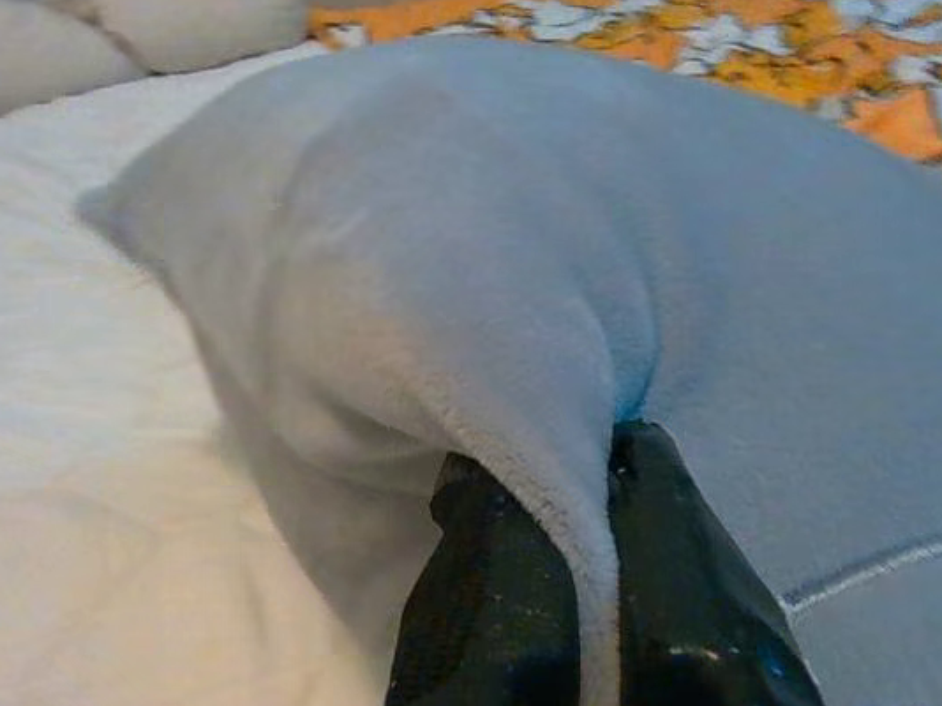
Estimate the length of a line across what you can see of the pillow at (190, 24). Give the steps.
Physical size ≈ 26.0 cm
Edges: (90, 24), (304, 24)
Size in pixels = 304 - 90 = 214 px
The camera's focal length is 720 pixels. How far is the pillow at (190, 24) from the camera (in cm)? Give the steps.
Depth = focal length * physical size / size in pixels = 720 * 26.0 / 214 = 87.5 cm
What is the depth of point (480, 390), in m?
0.074
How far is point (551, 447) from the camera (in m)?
0.071
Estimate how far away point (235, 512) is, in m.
0.364
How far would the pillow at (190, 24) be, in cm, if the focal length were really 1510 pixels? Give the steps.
Depth = focal length * physical size / size in pixels = 1510 * 26.0 / 214 = 183.5 cm
